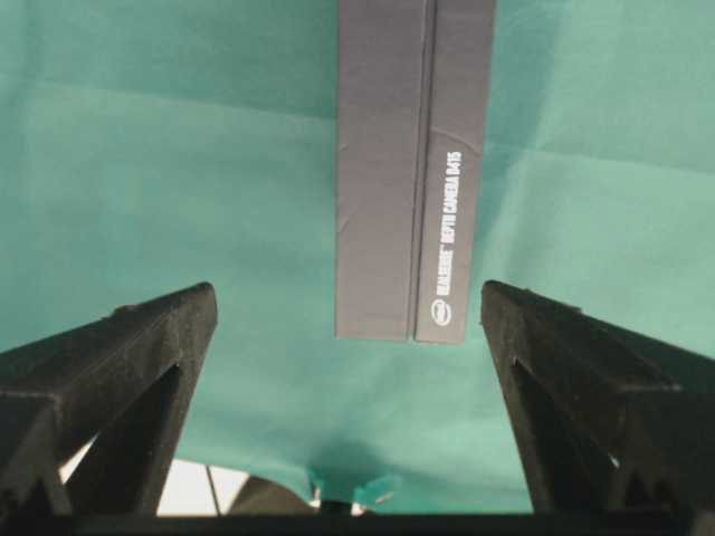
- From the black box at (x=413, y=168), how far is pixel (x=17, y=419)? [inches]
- About 8.0 inches
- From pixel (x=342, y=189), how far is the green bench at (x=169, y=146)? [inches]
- About 5.1 inches
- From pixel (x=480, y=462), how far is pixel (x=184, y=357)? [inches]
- About 12.5 inches
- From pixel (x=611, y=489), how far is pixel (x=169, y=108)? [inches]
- About 11.9 inches
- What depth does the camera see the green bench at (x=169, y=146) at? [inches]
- About 14.4 inches
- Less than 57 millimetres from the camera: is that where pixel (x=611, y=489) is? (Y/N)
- N
